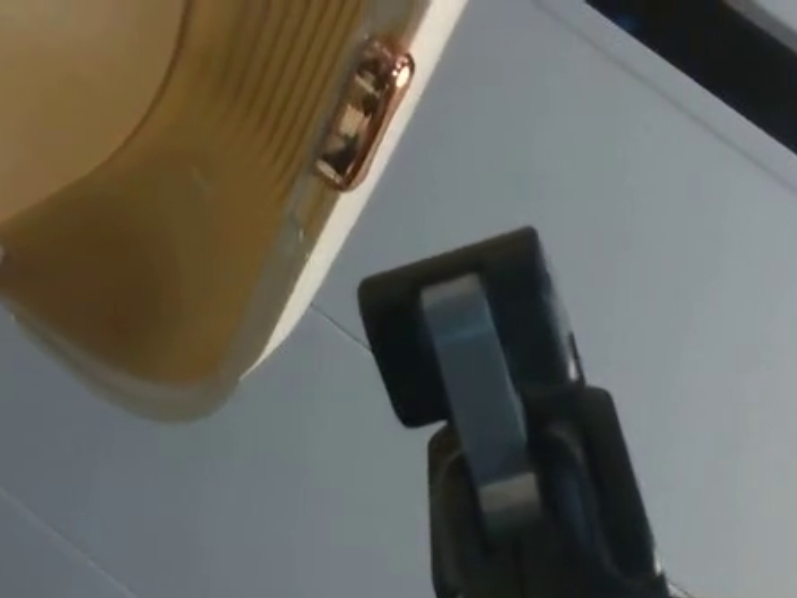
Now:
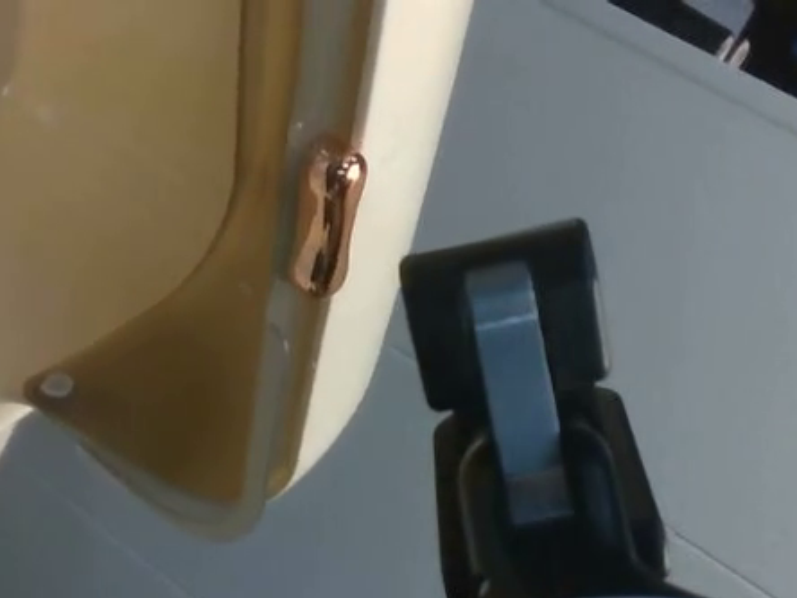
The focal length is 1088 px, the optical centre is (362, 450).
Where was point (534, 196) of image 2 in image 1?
hidden
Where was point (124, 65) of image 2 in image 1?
out of view
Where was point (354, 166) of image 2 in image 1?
[405, 68]
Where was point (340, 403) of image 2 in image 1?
[302, 302]
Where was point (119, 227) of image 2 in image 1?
[42, 91]
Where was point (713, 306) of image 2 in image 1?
[540, 229]
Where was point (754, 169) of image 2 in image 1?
[588, 101]
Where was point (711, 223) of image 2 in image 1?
[545, 149]
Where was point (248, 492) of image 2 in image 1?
[219, 376]
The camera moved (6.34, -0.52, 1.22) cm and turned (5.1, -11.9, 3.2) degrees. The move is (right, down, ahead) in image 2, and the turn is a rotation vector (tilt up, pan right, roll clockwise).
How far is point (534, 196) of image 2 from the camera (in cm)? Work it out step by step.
Same point in image 1: hidden, so can't triangulate
Depth by eye ≈ 119.3 cm
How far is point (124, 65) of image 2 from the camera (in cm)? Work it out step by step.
Same point in image 1: out of view, so can't triangulate
Depth by eye ≈ 47.1 cm
